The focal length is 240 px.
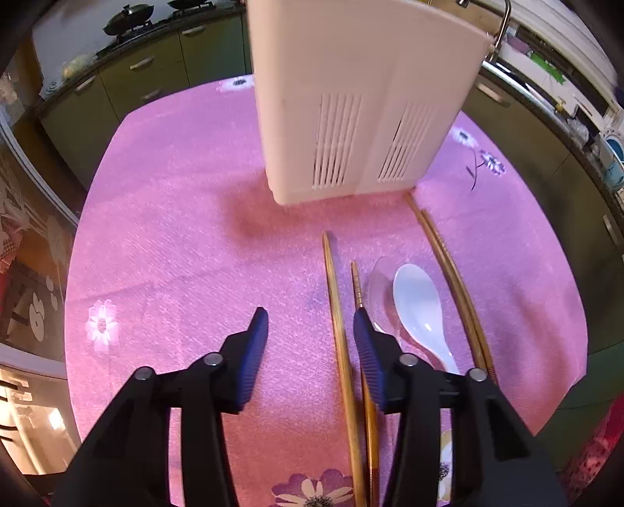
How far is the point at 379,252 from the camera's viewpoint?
0.17 m

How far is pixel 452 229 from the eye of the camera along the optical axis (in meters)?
0.19

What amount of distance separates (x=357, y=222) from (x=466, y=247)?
0.10 meters

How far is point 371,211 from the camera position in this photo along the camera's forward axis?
192 mm

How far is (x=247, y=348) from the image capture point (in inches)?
3.47

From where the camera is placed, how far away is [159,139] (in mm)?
231

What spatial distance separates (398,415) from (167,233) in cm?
22.0

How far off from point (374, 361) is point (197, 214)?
0.17 metres

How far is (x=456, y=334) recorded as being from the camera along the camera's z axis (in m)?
0.15

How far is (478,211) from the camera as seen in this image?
204 mm

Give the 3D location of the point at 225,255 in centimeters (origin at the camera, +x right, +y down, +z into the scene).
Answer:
(-6.1, 0.0, 16.7)

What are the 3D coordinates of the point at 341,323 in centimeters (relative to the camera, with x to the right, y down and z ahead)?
(2.0, 4.4, 15.0)

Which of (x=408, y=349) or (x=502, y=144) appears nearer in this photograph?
(x=408, y=349)

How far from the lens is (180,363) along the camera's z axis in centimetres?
13.1

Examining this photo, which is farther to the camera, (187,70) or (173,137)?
(187,70)

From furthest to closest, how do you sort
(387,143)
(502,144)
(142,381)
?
(502,144) > (387,143) > (142,381)

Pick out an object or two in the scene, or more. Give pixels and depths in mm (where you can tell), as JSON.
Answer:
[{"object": "clear spoon", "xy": [380, 289]}, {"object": "pink flowered tablecloth", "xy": [176, 234], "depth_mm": 173}, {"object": "white slotted utensil holder", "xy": [362, 98], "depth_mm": 108}, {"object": "white spoon", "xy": [419, 308], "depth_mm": 146}]

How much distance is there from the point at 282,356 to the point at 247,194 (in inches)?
5.14
